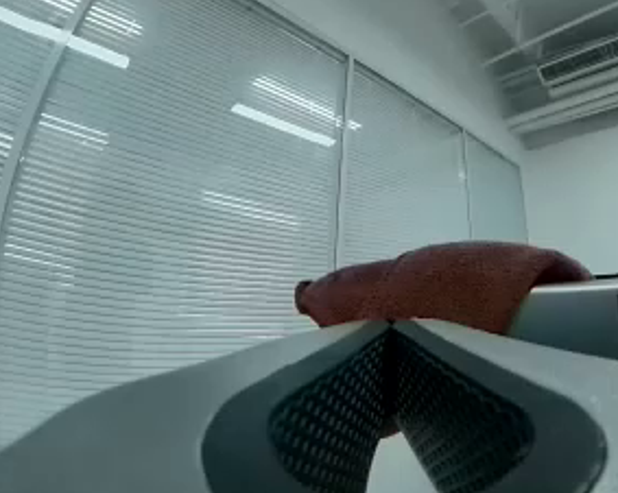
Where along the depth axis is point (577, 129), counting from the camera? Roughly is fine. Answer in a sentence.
The camera is 2.1m from point (577, 129).
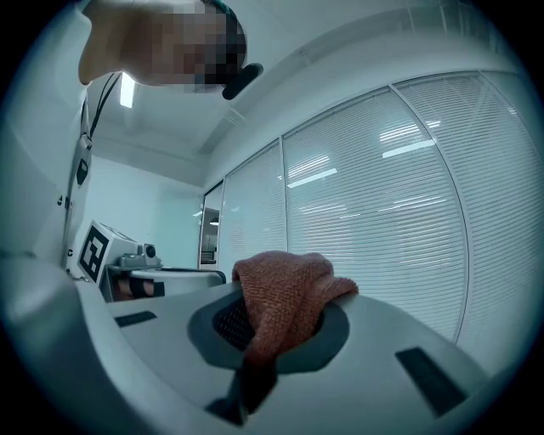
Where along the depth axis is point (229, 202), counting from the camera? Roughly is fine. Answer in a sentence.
The camera is 1.4m from point (229, 202).
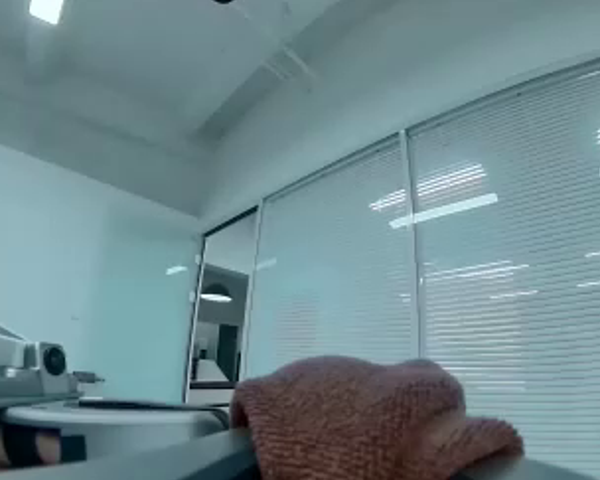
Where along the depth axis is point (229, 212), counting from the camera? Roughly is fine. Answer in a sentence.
The camera is 2.0m from point (229, 212).
